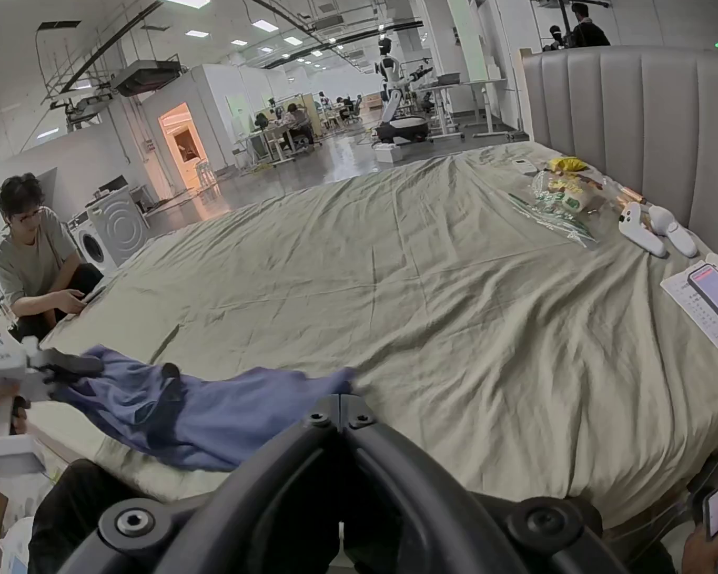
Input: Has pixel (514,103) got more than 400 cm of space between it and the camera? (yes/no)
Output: No
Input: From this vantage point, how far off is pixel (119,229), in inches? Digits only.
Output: 86
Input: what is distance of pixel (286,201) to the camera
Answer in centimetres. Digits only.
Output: 110
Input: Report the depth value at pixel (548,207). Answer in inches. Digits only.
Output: 20
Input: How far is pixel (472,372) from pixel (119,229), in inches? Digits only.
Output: 122
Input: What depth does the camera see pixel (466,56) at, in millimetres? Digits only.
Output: 3205
